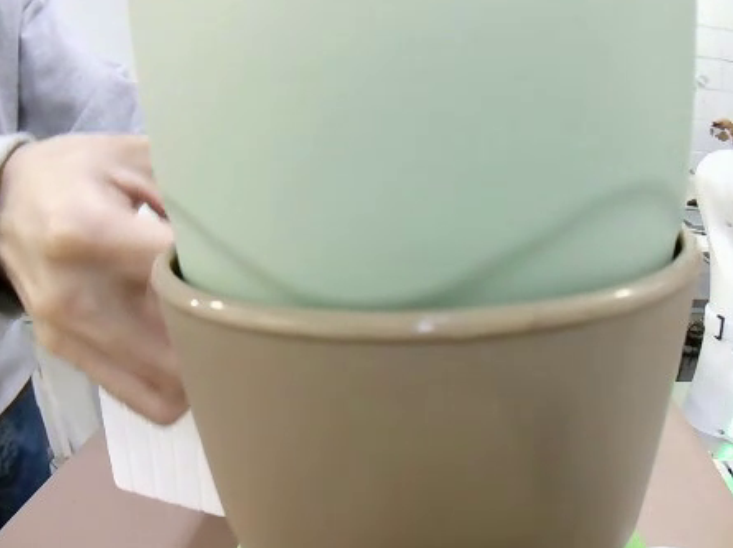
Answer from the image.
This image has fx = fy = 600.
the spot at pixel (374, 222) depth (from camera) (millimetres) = 61
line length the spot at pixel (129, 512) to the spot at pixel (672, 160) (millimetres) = 478
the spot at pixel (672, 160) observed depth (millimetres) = 65
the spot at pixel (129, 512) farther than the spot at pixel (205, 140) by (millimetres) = 367
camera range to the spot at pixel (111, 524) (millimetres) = 416
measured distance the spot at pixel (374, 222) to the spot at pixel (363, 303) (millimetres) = 9
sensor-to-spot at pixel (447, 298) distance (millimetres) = 63
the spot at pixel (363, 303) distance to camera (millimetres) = 64
